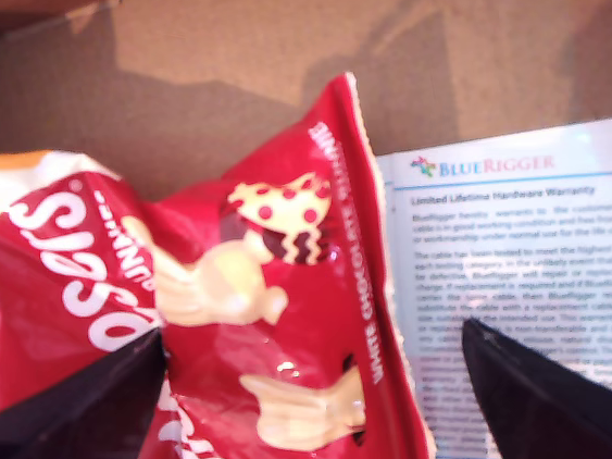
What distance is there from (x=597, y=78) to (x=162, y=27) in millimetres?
114

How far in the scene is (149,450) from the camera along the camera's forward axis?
0.12 metres

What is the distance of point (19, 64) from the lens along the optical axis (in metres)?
0.15

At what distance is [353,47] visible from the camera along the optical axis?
0.426ft

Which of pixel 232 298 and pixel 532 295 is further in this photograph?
pixel 532 295

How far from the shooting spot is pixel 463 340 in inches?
5.31

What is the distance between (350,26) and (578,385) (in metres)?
0.10

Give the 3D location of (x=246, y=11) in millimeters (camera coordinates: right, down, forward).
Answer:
(-16, -59, 133)

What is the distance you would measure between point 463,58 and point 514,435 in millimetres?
90

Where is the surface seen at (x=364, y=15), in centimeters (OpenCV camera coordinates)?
(1.5, -5.5, 12.8)

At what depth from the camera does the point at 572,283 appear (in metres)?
0.13

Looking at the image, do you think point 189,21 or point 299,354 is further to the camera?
point 189,21

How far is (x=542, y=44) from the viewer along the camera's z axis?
4.82 inches

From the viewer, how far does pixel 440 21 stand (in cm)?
12.5

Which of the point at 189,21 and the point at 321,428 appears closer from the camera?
the point at 321,428

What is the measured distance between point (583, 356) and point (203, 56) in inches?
5.17

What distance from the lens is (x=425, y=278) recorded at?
137 mm

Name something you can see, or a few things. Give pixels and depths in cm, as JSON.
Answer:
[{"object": "crumpled red-yellow bag", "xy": [258, 301], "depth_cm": 10.0}, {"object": "slippery printed leaflet", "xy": [517, 292], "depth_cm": 13.4}]
